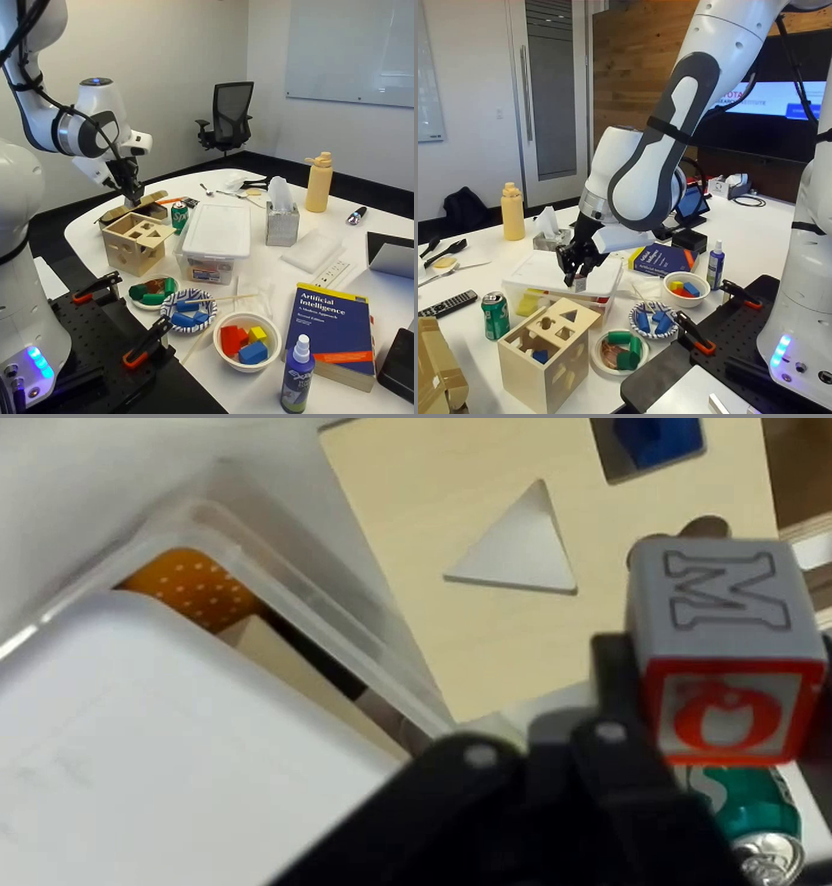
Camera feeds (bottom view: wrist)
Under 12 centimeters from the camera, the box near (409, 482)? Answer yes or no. no
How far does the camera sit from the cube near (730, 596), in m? Around 0.153 meters.
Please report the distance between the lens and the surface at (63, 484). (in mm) Around 406 millimeters.
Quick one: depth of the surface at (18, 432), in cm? That's 39.1 centimeters.
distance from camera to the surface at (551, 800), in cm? That's 11.9 centimeters.
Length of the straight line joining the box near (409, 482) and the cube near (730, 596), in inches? The distance is about 5.5 inches.
